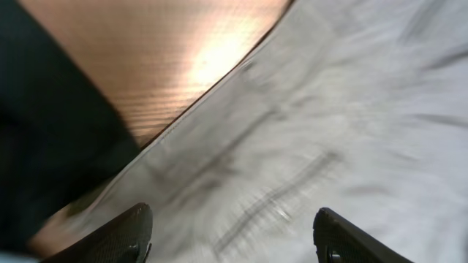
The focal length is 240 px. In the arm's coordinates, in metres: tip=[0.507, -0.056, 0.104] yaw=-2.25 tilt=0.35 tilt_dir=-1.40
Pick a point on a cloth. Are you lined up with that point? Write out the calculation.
Cloth: at (69, 146)
Going straight down, the gripper lands at: (203, 148)
Error right in the picture ≈ -0.095 m
Error up in the picture ≈ 0.008 m
Picture right, in the arm's axes = (cos(yaw), sin(yaw)) = (cos(-2.25), sin(-2.25)) = (-0.628, -0.778)
Picture up, in the arm's axes = (-sin(yaw), cos(yaw)) = (0.778, -0.628)
Move = error right × picture right + error up × picture up = -0.095 × (-0.628, -0.778) + 0.008 × (0.778, -0.628) = (0.066, 0.069) m
Goal = tip + move = (0.507, -0.056) + (0.066, 0.069) = (0.573, 0.013) m
Length of the move = √(0.066² + 0.069²) = 0.095 m
Lined up (within 0.02 m)? 0.095 ≥ 0.02, so no
